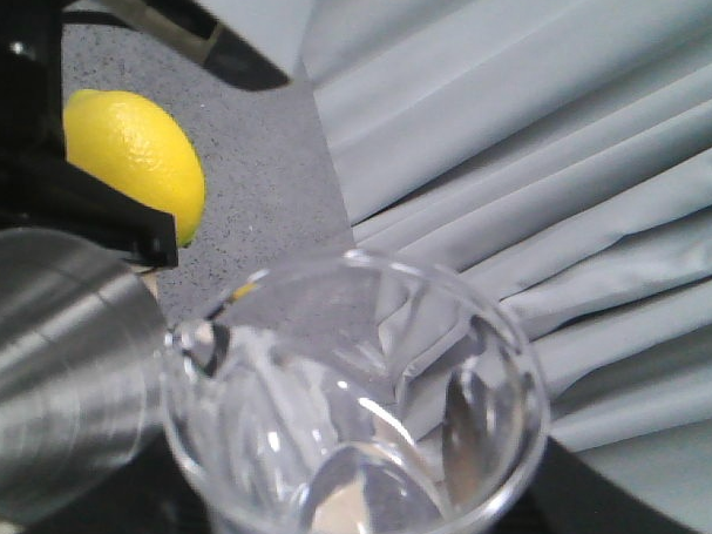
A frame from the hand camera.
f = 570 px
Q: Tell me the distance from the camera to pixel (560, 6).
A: Roughly 60.4 cm.
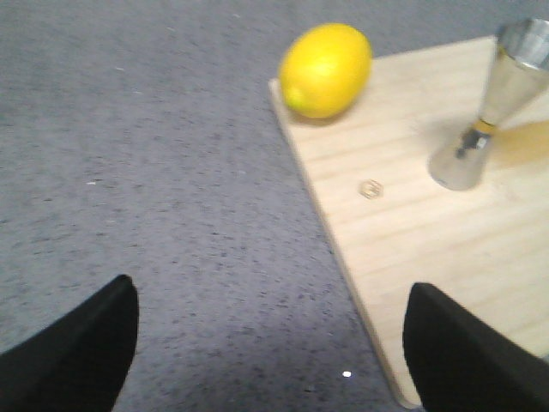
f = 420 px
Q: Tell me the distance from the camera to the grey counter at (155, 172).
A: Roughly 33.6 cm.
